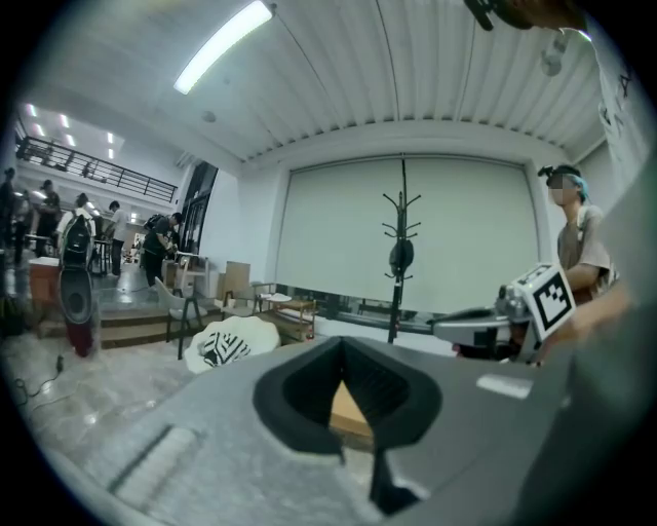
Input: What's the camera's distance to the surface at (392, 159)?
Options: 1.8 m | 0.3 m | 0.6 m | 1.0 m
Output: 1.8 m
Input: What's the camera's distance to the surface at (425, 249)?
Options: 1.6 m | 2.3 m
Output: 1.6 m
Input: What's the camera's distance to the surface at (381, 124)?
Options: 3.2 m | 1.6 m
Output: 1.6 m
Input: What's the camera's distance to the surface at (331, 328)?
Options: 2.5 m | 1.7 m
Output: 1.7 m
